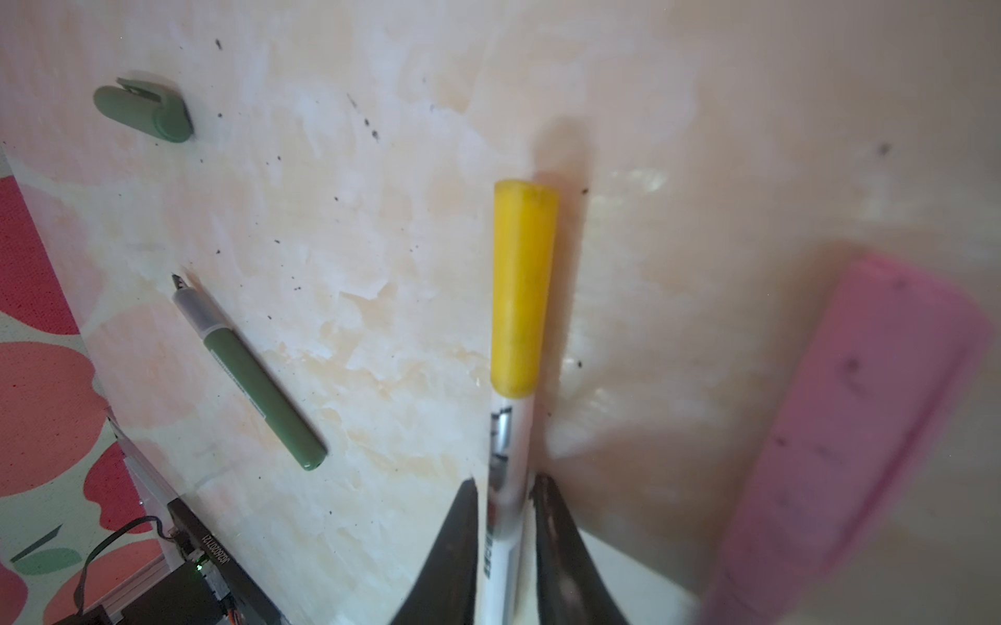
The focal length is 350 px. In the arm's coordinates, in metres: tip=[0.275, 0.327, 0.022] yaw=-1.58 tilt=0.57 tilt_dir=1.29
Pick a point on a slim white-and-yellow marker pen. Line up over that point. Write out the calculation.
Slim white-and-yellow marker pen: at (508, 432)
Going straight down, the gripper lands at: (501, 496)
Offset right in the picture ≈ 0.005 m
Offset up in the picture ≈ 0.025 m
Picture right, in the arm's axes = (cos(yaw), sin(yaw)) = (cos(-1.58), sin(-1.58)) = (-0.009, -1.000)
Picture up, in the arm's axes = (-sin(yaw), cos(yaw)) = (1.000, -0.009)
Move = offset right * picture right + offset up * picture up = 0.005 * (-0.009, -1.000) + 0.025 * (1.000, -0.009) = (0.025, -0.005) m
Goal = tip + move = (0.275, 0.327) + (0.025, -0.005) = (0.300, 0.322) m
Length of the move = sqrt(0.025^2 + (-0.005)^2) = 0.025 m
Already lined up (within 0.02 m)? 0.025 >= 0.02, so no
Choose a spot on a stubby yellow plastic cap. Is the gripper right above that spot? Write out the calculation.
Stubby yellow plastic cap: at (522, 287)
Going straight down, the gripper lands at: (501, 496)
Offset right in the picture ≈ 0.008 m
Offset up in the picture ≈ 0.058 m
Picture right, in the arm's axes = (cos(yaw), sin(yaw)) = (cos(-1.58), sin(-1.58)) = (-0.009, -1.000)
Picture up, in the arm's axes = (-sin(yaw), cos(yaw)) = (1.000, -0.009)
Move = offset right * picture right + offset up * picture up = 0.008 * (-0.009, -1.000) + 0.058 * (1.000, -0.009) = (0.058, -0.009) m
Goal = tip + move = (0.275, 0.327) + (0.058, -0.009) = (0.333, 0.318) m
Length of the move = sqrt(0.058^2 + (-0.009)^2) = 0.059 m
Lined up (within 0.02 m)? 0.059 >= 0.02, so no
